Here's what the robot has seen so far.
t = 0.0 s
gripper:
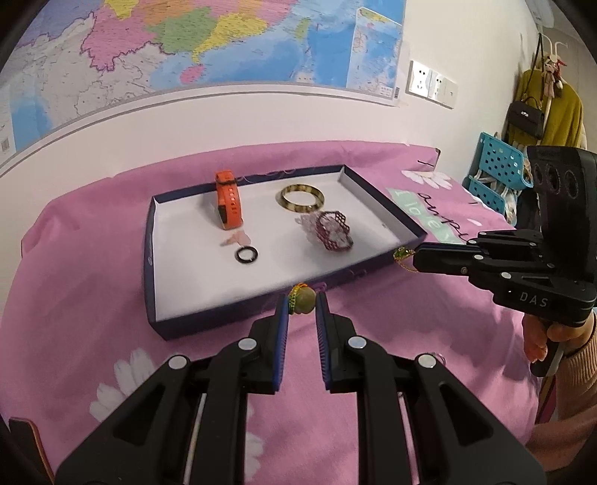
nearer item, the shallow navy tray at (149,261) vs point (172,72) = The shallow navy tray at (149,261).
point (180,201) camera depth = 27.1 cm.
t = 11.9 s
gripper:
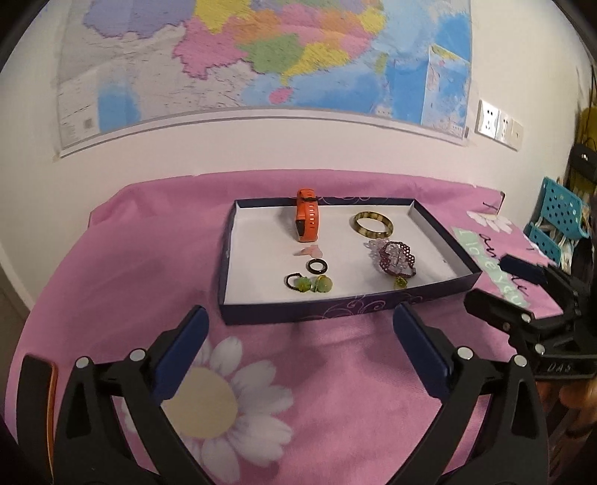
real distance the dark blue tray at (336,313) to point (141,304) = 19.9 cm.
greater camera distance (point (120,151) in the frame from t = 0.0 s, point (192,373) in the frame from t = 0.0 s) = Point (120,151) in the frame from t = 0.0 s.
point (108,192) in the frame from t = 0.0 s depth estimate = 26.1 cm.
